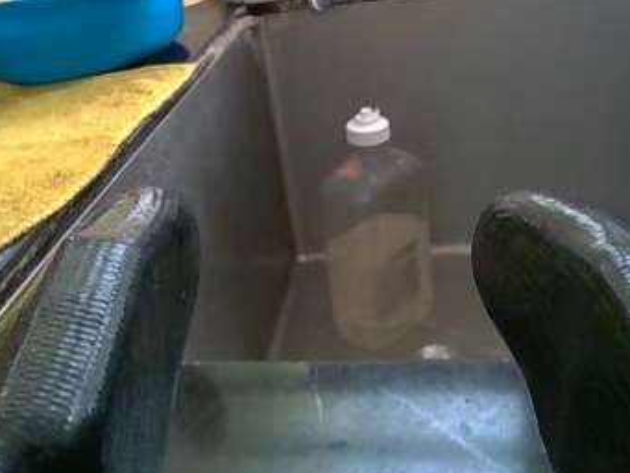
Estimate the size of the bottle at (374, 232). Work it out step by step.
Actual size ~ 16.7 cm
Opposite edges: (365, 107), (384, 347)
Size in the image = sqrt((384 - 365)**2 + (347 - 107)**2) = 241 px
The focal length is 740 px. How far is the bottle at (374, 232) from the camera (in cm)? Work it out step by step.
Distance = focal length * actual size / size in the image = 740 * 16.7 / 241 = 51.3 cm
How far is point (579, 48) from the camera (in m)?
0.52
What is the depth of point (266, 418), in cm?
15.7
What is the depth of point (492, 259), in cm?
10.1
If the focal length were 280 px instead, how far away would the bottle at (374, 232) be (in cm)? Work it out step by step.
Distance = focal length * actual size / size in the image = 280 * 16.7 / 241 = 19.4 cm
